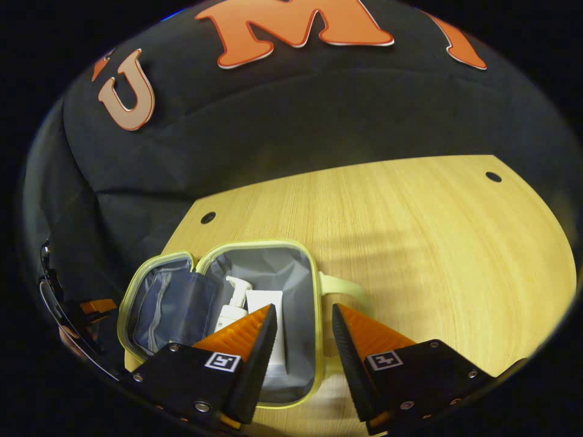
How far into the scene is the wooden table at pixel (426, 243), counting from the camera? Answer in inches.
The depth is 11.2 in.
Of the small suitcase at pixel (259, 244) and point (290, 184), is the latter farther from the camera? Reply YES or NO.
YES.
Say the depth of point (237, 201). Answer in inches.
21.2 in.
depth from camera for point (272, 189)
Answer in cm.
Looks like 53.1 cm.
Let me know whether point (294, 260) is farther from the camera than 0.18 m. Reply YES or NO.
YES.
